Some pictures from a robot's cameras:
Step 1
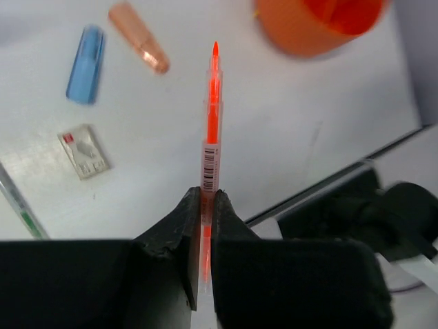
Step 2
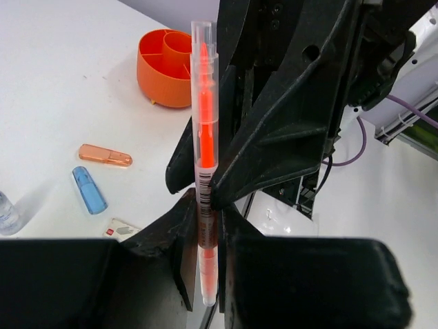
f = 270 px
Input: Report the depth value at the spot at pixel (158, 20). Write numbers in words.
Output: Seventy-six centimetres.
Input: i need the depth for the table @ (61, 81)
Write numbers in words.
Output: Fifty-two centimetres.
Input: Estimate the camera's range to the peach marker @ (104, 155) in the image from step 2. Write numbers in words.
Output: Forty-six centimetres.
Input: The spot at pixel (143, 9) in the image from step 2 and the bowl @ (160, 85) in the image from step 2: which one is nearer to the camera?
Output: The bowl @ (160, 85) in the image from step 2.
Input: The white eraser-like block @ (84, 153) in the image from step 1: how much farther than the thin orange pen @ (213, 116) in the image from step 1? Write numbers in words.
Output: Sixteen centimetres.
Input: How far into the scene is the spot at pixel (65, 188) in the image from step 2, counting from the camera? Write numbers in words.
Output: Forty-two centimetres.
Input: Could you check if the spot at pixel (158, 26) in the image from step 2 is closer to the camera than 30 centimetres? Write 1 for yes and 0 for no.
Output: 0
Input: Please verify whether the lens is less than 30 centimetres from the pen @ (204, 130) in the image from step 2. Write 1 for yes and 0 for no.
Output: 1
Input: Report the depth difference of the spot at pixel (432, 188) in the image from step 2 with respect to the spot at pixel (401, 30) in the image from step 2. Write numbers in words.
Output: Fifty-three centimetres.
